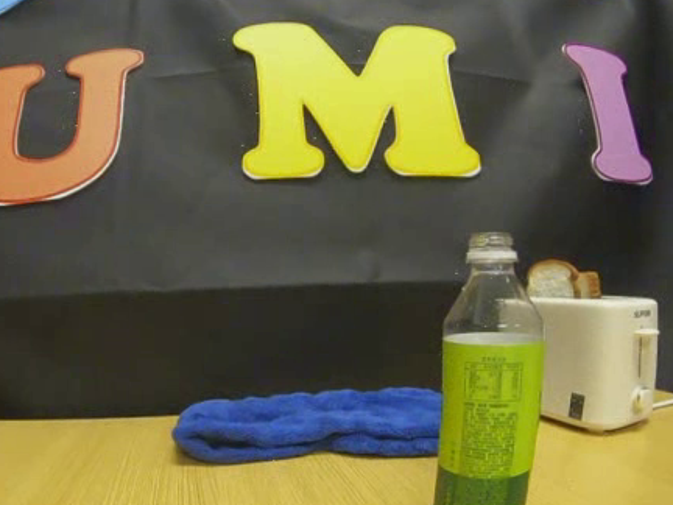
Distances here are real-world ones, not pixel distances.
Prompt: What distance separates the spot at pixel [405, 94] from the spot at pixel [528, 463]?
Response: 626 mm

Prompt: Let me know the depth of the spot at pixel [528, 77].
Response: 770 mm

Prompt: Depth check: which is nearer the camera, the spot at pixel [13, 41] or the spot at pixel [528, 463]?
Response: the spot at pixel [528, 463]

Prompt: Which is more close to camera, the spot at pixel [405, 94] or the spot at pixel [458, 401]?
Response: the spot at pixel [458, 401]

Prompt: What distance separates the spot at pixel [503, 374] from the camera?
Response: 249 mm

